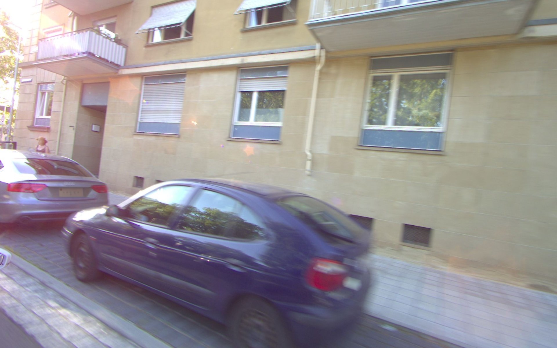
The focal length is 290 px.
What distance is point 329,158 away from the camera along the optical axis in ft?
23.6

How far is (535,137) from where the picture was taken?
534cm

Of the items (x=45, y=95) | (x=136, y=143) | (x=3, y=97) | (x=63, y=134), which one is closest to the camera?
(x=136, y=143)

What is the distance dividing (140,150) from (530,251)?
37.4 ft

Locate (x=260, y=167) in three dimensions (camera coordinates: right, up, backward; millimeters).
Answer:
(-548, 397, -8104)

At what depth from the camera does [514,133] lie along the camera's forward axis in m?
5.48

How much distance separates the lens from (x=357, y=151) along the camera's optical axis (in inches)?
271

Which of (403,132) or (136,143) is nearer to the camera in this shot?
(403,132)

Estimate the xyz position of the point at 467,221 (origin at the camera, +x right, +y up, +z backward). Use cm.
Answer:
(378, -77, -576)

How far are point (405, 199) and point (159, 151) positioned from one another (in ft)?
26.7

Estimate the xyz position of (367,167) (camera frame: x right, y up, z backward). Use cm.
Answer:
(205, 33, -673)

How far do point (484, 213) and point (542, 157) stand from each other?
1352 mm

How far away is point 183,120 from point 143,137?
2.03m

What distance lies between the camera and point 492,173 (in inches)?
221

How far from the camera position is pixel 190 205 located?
2.79 m

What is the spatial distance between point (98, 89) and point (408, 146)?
12436 mm

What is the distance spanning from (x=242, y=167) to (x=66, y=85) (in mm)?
10797

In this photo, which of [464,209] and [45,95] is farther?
[45,95]

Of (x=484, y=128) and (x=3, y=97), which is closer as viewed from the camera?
(x=484, y=128)

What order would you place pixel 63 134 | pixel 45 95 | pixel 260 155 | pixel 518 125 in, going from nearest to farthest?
1. pixel 518 125
2. pixel 260 155
3. pixel 63 134
4. pixel 45 95

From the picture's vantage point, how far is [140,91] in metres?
10.9

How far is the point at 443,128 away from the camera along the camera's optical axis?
624cm

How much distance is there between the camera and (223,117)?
883 centimetres
